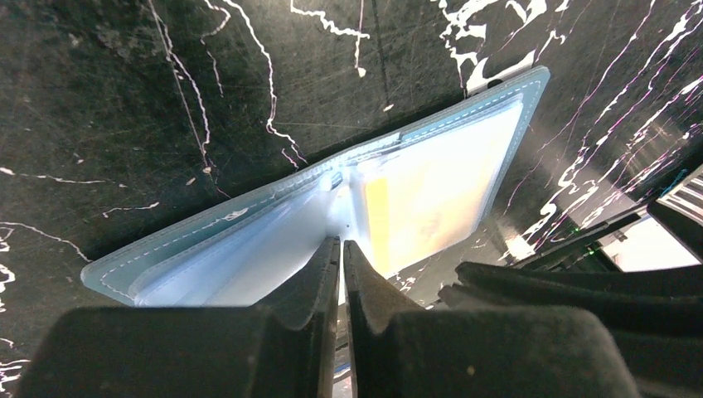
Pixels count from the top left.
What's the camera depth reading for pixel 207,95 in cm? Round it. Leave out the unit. 8
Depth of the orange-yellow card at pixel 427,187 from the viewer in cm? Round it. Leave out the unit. 15
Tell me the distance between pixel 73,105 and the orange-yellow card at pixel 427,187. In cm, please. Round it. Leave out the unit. 12
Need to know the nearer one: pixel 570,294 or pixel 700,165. pixel 570,294
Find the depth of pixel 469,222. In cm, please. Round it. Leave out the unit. 21
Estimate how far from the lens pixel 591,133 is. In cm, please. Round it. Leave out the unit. 19
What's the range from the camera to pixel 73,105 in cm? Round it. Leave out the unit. 7
